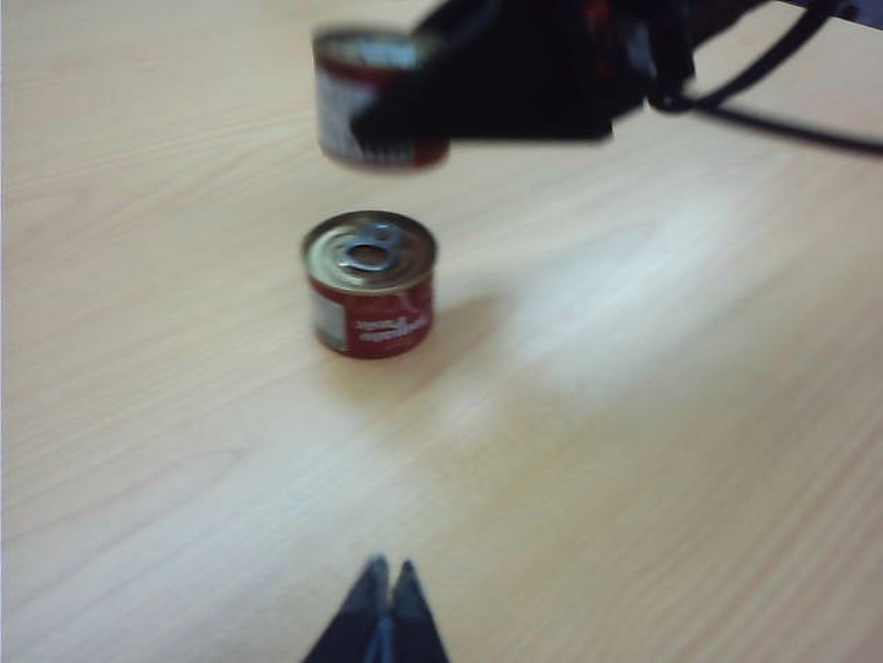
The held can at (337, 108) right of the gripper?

No.

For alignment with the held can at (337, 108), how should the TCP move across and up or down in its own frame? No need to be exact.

0.03 m left, then 0.04 m up.

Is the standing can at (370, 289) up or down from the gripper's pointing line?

Down.

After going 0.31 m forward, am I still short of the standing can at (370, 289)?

No.

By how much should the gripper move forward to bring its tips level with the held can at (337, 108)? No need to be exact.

Approx. 0.17 m.

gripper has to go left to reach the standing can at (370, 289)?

Yes.

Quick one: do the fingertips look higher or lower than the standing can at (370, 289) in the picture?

Lower.

